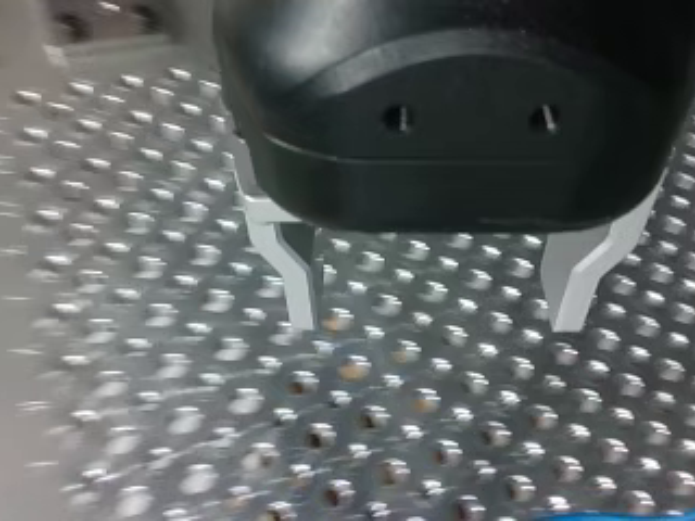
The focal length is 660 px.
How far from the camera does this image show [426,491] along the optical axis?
0.722ft

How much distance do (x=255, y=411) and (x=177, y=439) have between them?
26mm

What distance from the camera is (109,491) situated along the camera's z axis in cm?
20.8

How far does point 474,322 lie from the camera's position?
254 mm

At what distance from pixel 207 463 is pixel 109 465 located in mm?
30

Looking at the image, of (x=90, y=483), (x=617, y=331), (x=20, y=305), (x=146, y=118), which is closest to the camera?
(x=90, y=483)

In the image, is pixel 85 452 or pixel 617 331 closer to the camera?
pixel 85 452

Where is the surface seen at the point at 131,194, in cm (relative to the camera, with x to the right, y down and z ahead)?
(-8.3, -2.5, 26.2)

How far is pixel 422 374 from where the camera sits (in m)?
0.241

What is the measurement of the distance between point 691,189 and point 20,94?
29.6cm

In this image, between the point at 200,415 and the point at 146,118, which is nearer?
the point at 200,415

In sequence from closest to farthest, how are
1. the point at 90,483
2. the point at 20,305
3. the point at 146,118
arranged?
the point at 90,483 → the point at 20,305 → the point at 146,118

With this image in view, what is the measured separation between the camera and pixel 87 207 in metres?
0.257

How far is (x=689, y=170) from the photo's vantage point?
1.012 ft

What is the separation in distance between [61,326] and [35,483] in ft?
0.171

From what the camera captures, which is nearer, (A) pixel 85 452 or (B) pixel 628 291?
(A) pixel 85 452

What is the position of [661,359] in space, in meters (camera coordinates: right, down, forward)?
(0.126, 0.040, 0.257)

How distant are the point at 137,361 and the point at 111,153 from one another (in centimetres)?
9.0

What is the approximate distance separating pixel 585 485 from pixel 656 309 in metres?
0.085

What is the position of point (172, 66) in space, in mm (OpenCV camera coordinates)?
(-76, -85, 297)

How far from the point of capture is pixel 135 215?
0.258m

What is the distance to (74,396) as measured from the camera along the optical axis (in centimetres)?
22.2

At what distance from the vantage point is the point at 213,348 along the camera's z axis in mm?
235
